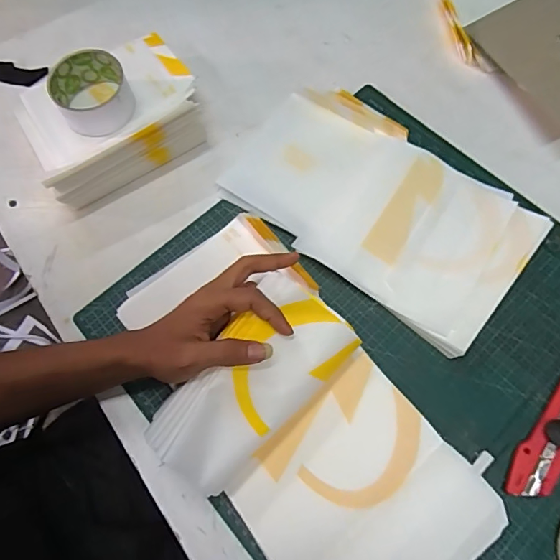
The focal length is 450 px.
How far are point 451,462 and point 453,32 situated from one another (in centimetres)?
52.3

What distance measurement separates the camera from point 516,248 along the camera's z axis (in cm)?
46.7

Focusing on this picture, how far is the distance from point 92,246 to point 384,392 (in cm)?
33.8

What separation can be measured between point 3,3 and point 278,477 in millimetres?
766

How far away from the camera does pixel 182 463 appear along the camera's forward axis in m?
0.334

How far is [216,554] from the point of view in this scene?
0.384 metres

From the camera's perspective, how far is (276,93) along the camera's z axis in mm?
548

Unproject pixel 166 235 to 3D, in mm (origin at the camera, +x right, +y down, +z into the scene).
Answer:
(-125, -50, 482)

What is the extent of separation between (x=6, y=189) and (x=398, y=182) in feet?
1.479

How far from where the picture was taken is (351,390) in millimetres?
420

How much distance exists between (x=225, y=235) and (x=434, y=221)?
22.2 cm

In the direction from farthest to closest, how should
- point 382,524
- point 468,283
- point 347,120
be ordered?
point 347,120 > point 468,283 > point 382,524

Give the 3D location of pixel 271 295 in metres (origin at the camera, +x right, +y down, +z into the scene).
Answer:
(-0.008, 0.013, 0.386)

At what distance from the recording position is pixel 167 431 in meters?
0.342

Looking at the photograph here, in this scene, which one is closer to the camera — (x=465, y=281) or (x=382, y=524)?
(x=382, y=524)

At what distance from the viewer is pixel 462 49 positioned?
579 millimetres

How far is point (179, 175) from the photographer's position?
1.689 ft

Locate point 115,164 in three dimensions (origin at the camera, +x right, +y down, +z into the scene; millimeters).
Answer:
(-177, -124, 463)

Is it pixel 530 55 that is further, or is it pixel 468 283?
pixel 530 55

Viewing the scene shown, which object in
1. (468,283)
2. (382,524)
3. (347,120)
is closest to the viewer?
(382,524)

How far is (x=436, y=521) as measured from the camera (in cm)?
37.9

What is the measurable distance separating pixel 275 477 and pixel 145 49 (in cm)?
51.0
